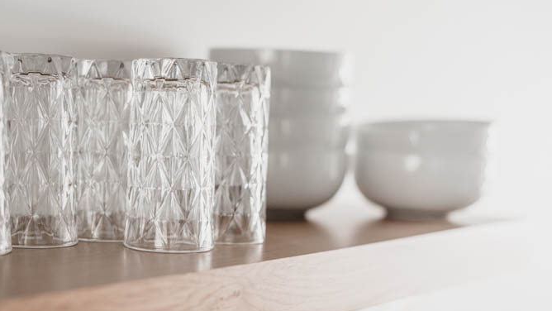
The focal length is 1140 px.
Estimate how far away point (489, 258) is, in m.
1.080
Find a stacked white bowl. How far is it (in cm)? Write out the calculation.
Position in the image: (302, 125)
Endpoints: (296, 50), (311, 208)
Size in pixels = √((311 − 296)² + (208 − 50)²) = 159 px
Physical size ≈ 14.8 cm
Depth = focal length × physical size ÷ size in pixels = 1140 × 14.8 ÷ 159 = 106.1 cm
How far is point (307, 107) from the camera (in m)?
1.070
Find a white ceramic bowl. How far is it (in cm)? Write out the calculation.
Position in the image: (422, 165)
Endpoints: (354, 169), (487, 162)
Size in pixels = √((487 − 354)² + (169 − 162)²) = 133 px
Physical size ≈ 12.8 cm
Depth = focal length × physical size ÷ size in pixels = 1140 × 12.8 ÷ 133 = 109.7 cm
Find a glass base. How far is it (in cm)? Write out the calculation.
Position in the image: (169, 250)
Endpoints: (124, 246), (211, 249)
Size in pixels = √((211 − 124)² + (249 − 246)²) = 87 px
Physical size ≈ 6.7 cm
Depth = focal length × physical size ÷ size in pixels = 1140 × 6.7 ÷ 87 = 87.8 cm
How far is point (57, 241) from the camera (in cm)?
88.3
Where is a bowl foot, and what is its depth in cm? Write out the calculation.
Position in the image: (415, 215)
Endpoints: (386, 213), (448, 214)
Size in pixels = √((448 − 386)² + (214 − 213)²) = 62 px
Physical size ≈ 6.1 cm
Depth = focal length × physical size ÷ size in pixels = 1140 × 6.1 ÷ 62 = 112.2 cm
